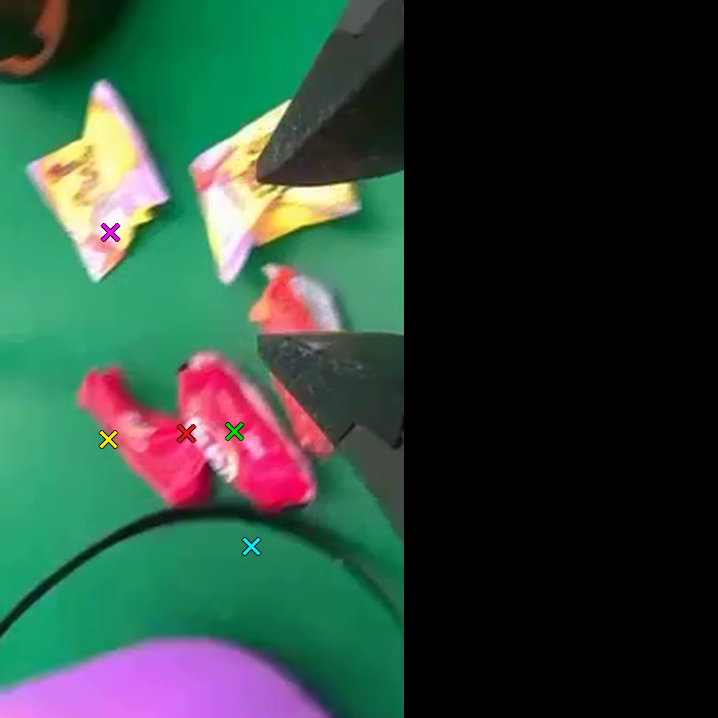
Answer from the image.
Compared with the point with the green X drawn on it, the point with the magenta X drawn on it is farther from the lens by 5.3 cm.
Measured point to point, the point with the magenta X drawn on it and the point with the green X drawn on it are 12.6 cm apart.
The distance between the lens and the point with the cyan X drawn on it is 27.8 cm.
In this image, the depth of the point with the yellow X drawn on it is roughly 32.4 cm.
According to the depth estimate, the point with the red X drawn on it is 28.5 cm from the camera.
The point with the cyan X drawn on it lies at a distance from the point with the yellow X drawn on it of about 9.3 cm.
